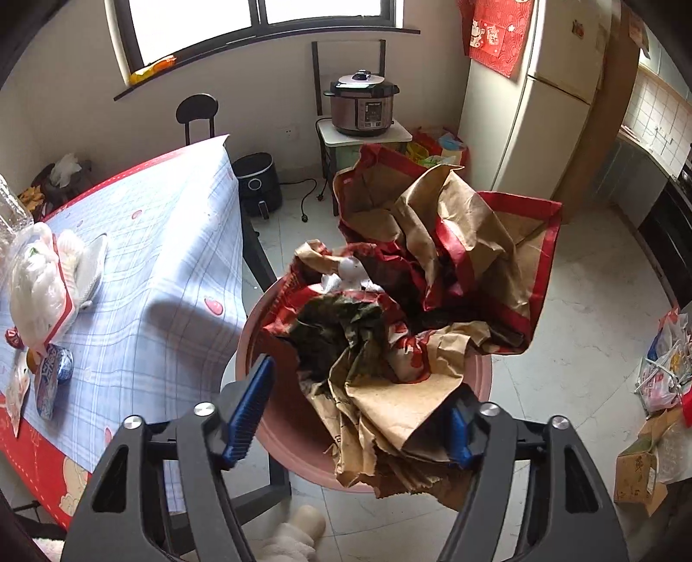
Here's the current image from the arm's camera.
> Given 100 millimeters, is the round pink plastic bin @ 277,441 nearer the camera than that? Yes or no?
No
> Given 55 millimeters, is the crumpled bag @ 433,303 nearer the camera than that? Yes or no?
No
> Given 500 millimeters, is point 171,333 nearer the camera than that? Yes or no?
Yes
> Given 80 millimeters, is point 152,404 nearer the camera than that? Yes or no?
No
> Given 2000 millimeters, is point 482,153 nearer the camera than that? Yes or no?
Yes
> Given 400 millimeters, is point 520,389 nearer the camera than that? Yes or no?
No
